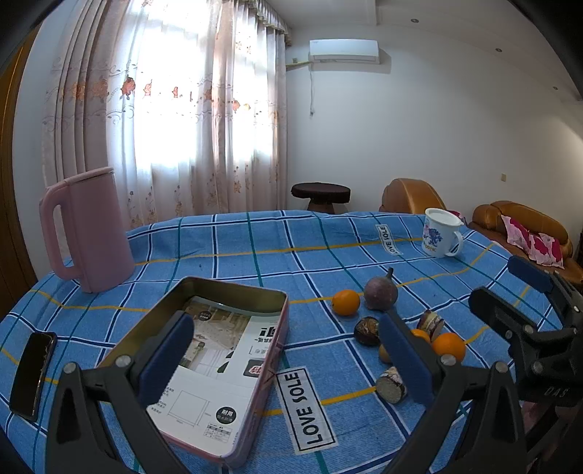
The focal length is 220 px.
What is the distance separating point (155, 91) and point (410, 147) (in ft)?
7.969

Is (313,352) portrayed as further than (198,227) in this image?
No

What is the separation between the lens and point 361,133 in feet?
7.084

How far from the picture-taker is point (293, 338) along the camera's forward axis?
0.828 feet

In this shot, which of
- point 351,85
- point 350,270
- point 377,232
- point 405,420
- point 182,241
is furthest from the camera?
point 351,85

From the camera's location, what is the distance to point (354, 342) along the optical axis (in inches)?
9.47

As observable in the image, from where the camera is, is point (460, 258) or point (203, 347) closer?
point (203, 347)

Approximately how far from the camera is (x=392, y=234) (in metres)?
0.495

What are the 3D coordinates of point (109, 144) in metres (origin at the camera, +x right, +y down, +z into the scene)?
(-0.781, -0.468, 0.675)

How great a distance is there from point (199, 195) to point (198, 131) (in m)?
0.426

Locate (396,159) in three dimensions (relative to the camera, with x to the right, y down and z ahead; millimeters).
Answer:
(1250, -1013, 2127)

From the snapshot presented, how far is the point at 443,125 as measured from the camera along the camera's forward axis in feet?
5.739

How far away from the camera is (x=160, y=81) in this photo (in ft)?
2.627

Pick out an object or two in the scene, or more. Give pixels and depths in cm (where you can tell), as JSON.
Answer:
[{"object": "black phone", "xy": [32, 375]}, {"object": "open metal tin", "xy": [203, 361], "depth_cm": 21.1}, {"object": "oranges", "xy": [345, 302], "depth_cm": 27.9}, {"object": "stool", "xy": [320, 194], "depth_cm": 206.8}, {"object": "pink kettle", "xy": [91, 233]}]

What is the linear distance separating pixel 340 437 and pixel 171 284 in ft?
1.077

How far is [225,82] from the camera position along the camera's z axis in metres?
1.232

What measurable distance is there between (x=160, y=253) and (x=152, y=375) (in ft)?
1.386

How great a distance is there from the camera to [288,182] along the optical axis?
8.658 feet
